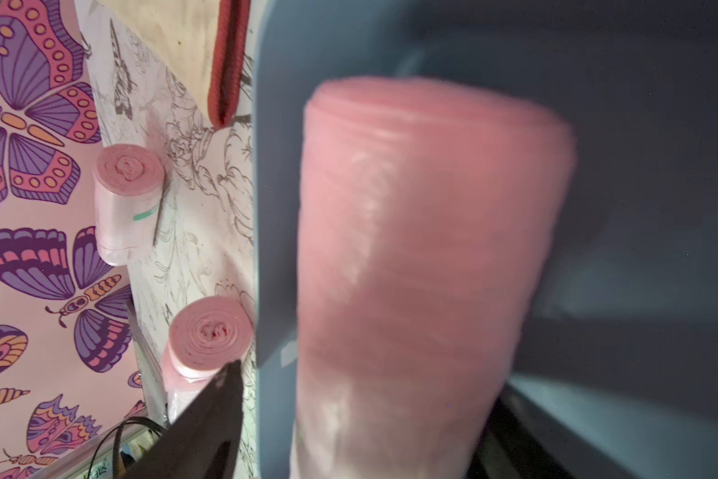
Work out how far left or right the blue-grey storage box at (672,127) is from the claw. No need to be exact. Right 6 centimetres.
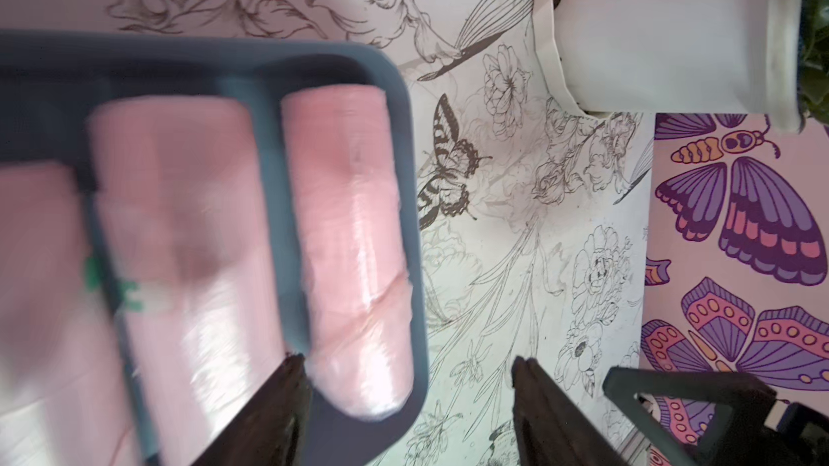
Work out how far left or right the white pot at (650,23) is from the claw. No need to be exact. Right 14 centimetres.
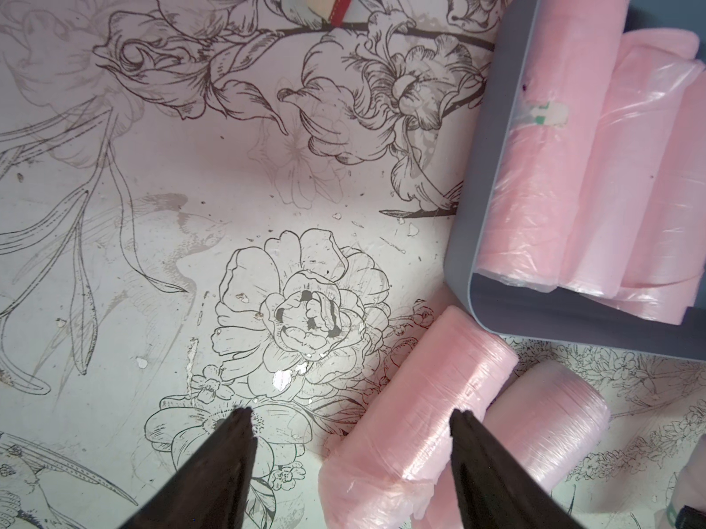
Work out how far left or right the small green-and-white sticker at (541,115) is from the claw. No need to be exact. Right 9 centimetres.
